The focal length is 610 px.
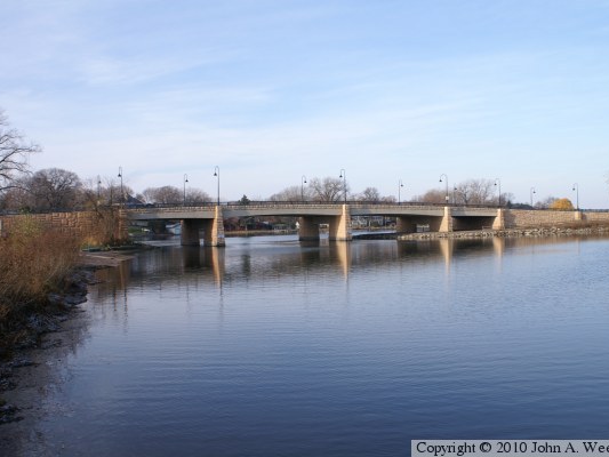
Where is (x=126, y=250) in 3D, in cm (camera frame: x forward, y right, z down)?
(7287, -2139, 268)

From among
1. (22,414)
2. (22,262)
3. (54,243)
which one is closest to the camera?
(22,414)

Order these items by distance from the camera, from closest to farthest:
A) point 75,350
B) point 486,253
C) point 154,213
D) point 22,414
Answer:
point 22,414 < point 75,350 < point 486,253 < point 154,213

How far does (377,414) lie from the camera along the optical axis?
12.0 m

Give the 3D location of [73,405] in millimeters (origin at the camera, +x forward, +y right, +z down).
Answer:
(13233, -5029, 3848)

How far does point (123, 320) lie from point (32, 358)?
21.6ft

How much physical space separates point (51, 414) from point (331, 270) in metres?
31.5

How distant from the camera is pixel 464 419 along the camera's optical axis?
37.8 feet

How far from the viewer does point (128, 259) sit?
59956mm

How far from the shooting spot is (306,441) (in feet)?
35.5

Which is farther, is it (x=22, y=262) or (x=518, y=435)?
(x=22, y=262)

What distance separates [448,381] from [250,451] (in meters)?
5.57

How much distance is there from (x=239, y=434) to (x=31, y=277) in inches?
622

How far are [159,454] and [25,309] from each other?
14227 mm

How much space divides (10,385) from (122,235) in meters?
64.3

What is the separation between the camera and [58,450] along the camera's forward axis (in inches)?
419

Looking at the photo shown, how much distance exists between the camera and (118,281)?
39253 millimetres

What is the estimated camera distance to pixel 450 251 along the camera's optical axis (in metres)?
60.3

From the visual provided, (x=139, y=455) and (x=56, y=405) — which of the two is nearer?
(x=139, y=455)

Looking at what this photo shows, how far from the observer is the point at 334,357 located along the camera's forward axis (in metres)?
16.6

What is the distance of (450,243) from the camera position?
258 feet

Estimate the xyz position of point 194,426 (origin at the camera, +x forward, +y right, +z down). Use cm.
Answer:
(1180, -213, 386)
